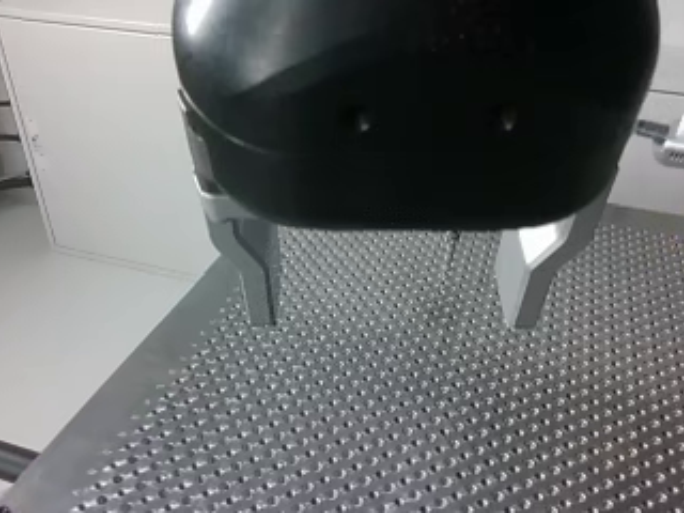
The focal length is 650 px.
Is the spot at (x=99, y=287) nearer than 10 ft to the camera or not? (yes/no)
yes

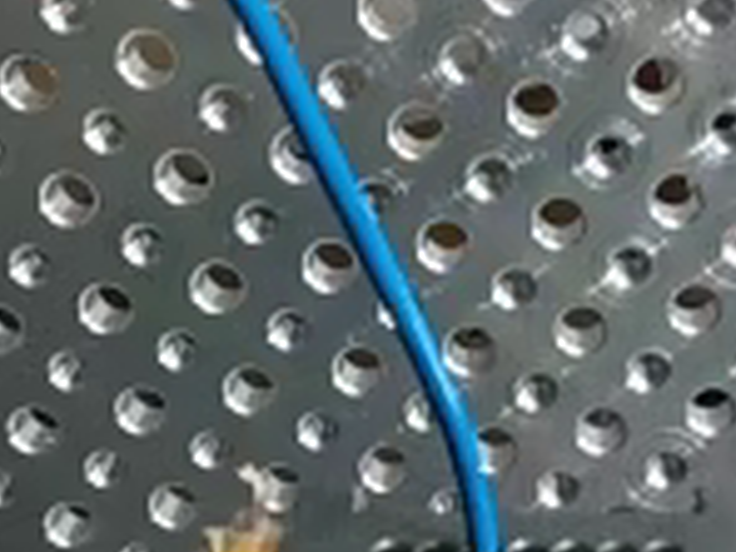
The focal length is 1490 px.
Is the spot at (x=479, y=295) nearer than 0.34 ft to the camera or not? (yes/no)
no

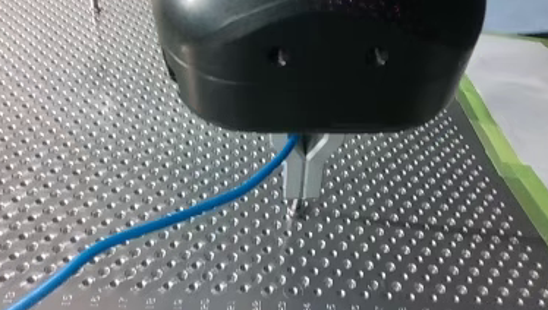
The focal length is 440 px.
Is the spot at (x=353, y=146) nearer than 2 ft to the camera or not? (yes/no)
yes

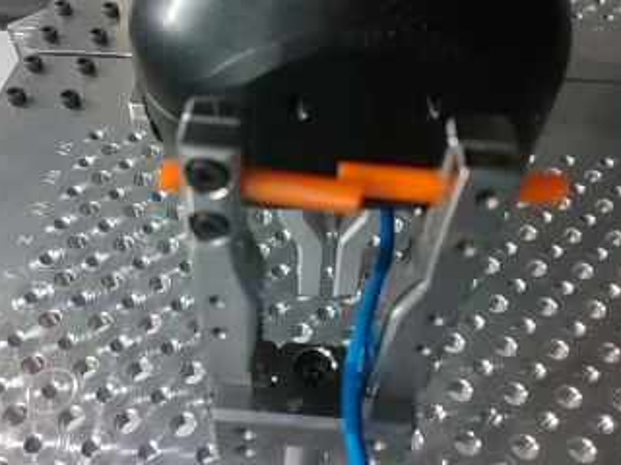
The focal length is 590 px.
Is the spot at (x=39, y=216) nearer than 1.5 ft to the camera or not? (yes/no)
yes

